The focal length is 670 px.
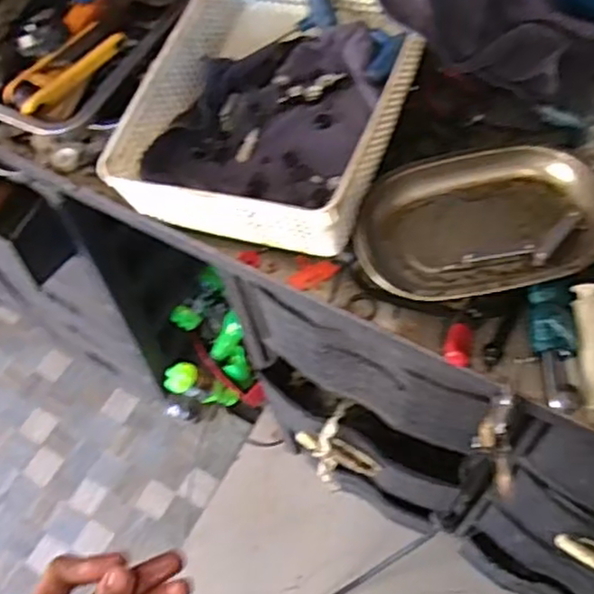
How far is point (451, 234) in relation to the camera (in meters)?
0.630

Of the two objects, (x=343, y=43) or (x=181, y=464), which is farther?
(x=181, y=464)

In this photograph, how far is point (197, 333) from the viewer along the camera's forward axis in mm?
1387

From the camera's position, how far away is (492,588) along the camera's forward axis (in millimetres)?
1259

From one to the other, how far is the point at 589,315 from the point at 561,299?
0.028 meters

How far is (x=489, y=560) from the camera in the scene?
1152mm

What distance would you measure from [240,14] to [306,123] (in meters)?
0.180

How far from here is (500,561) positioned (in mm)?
1136

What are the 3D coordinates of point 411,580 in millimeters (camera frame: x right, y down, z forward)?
(219, 540, 1290)

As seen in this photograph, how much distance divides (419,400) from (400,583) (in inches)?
28.18

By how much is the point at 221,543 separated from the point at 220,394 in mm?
296

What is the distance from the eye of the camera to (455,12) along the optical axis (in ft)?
2.192

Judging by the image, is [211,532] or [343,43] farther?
[211,532]

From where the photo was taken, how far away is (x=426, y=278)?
1.995ft

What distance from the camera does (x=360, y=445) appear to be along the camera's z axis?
0.887 metres

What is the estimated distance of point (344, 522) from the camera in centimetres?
134.6

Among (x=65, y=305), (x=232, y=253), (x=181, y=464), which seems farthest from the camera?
(x=181, y=464)

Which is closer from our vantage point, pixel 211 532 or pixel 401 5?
pixel 401 5

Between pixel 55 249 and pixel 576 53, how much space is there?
2.333 ft

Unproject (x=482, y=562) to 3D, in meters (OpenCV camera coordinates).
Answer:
(0.320, 0.458, 1.166)

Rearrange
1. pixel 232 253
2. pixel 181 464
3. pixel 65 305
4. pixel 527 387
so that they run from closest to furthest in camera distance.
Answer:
pixel 527 387 < pixel 232 253 < pixel 65 305 < pixel 181 464

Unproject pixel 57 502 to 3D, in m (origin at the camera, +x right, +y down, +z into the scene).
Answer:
(-0.503, 0.431, 1.428)

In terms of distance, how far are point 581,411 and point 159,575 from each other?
0.359 meters
